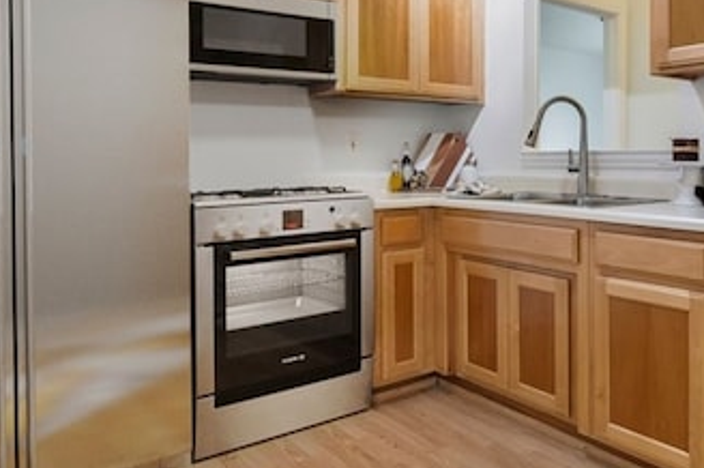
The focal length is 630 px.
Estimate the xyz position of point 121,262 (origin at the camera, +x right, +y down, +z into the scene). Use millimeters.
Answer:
(-771, 85, 2291)

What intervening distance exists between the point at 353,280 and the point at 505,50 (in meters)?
1.58

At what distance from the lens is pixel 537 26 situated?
10.6 ft

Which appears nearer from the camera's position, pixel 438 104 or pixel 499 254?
pixel 499 254

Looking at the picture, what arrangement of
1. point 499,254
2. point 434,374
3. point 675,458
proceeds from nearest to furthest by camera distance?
1. point 675,458
2. point 499,254
3. point 434,374

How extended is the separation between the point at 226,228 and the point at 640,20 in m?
2.75

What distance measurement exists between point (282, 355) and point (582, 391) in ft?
3.96

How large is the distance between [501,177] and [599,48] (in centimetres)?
108

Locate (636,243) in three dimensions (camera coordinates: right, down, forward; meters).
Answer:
(0.98, 0.03, 2.06)

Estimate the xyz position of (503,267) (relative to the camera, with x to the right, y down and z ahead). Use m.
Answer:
(0.66, 0.14, 2.66)

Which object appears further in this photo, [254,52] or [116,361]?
[254,52]

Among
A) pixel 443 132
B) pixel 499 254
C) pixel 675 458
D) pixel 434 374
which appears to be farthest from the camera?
pixel 443 132

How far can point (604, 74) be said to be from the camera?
3569 millimetres

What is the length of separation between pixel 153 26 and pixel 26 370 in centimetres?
120

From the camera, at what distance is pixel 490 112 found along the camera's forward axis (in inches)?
138

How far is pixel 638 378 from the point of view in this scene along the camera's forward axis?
2114mm

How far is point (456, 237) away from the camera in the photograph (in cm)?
290

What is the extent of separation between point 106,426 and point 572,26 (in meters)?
3.07

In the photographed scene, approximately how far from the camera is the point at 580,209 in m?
2.25

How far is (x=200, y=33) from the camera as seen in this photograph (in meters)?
2.63

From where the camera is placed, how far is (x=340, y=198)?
276 cm

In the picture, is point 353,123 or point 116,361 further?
point 353,123

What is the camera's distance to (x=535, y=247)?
8.10ft
